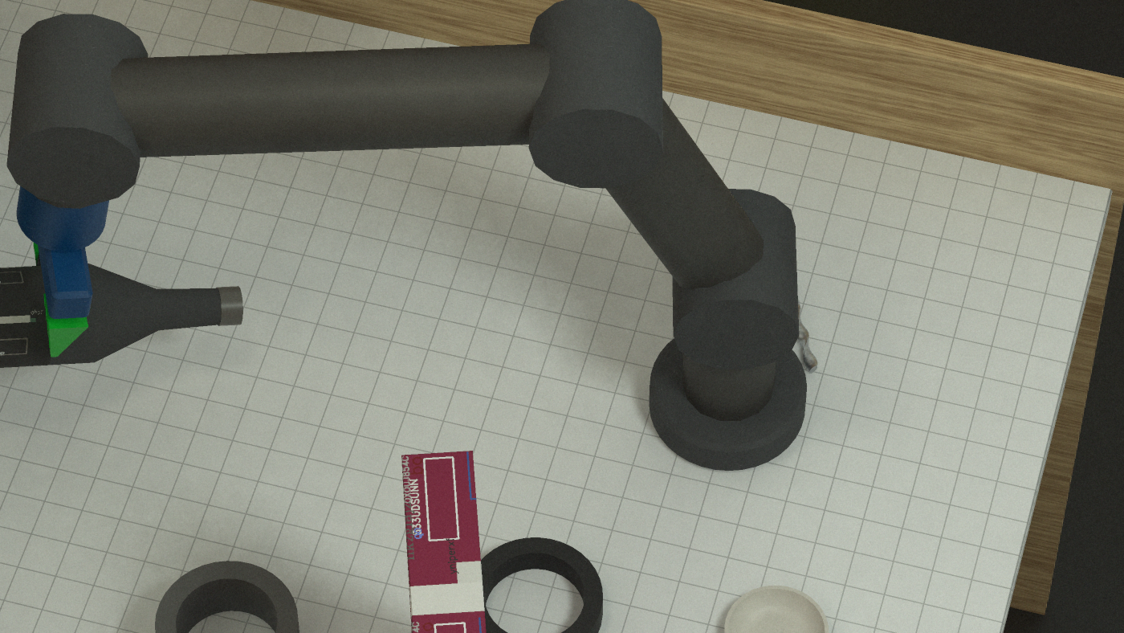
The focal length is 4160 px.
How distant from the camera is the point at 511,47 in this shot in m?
2.931

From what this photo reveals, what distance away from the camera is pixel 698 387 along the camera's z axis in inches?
126.24

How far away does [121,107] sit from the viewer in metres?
2.936

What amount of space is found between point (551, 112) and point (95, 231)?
383mm

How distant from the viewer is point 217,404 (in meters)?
3.277

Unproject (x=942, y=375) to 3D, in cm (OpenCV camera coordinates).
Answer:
(30.2, 4.7, 329.3)

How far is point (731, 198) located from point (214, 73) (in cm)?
39.6

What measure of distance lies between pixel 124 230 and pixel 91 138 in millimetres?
457

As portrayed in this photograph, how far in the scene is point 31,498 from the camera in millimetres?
3227

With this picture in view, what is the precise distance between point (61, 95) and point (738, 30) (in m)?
0.664

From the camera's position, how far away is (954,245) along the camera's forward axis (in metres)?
3.364

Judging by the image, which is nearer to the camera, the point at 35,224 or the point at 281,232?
the point at 35,224

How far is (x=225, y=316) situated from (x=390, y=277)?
7.64 inches

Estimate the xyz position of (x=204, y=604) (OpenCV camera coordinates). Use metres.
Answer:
(-0.271, 0.218, 3.151)

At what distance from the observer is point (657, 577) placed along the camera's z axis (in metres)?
3.187

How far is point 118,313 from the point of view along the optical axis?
315.7 cm

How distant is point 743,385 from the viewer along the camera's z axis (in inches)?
125.44

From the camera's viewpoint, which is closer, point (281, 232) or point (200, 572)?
point (200, 572)

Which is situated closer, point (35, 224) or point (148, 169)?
point (35, 224)

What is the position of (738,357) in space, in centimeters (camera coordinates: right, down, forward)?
(13.3, 3.0, 312.6)

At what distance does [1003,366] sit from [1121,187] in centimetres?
20.3
